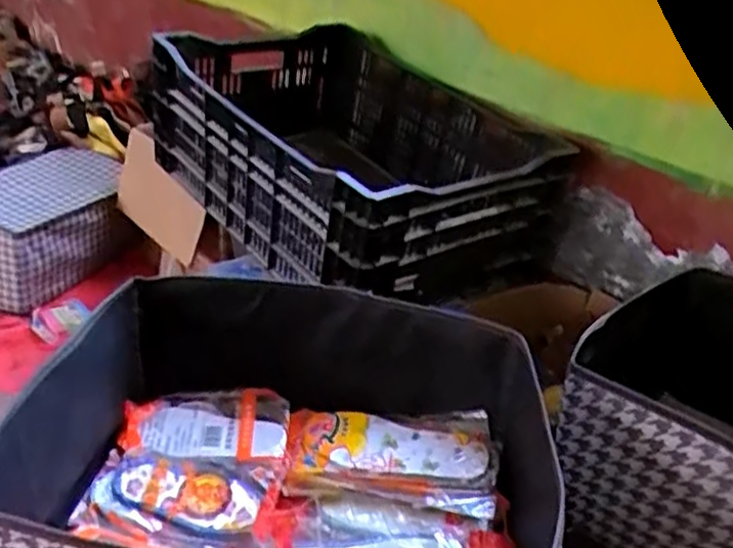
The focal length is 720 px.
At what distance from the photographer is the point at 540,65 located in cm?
121.5

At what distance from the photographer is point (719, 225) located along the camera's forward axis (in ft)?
3.21

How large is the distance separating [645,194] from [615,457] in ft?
1.62

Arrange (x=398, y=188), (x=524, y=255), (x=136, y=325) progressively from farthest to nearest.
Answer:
(x=524, y=255), (x=398, y=188), (x=136, y=325)

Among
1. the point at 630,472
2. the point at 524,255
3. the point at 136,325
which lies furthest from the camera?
the point at 524,255

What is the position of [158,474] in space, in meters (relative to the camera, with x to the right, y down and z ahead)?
(-0.201, 0.194, 0.693)

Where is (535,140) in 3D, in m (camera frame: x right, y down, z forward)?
(0.256, -0.202, 1.082)

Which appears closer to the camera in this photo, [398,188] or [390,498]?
[390,498]

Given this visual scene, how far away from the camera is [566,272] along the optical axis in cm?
117.0

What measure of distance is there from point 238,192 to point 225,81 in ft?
0.90

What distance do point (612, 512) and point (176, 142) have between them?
86.4 cm

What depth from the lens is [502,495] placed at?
2.205 ft

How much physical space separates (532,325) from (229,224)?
0.50 m

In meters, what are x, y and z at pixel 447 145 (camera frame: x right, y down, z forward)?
(0.139, -0.220, 1.226)

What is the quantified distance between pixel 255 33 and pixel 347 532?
128.1cm

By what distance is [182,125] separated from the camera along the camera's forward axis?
1.13m

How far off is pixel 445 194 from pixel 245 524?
1.525 feet

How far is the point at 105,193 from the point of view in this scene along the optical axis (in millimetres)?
1584

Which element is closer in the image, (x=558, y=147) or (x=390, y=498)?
(x=390, y=498)

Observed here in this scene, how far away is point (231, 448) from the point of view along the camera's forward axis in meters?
0.72

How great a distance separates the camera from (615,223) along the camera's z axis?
1.09 meters

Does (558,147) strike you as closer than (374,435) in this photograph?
No

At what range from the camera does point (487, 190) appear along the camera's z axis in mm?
969
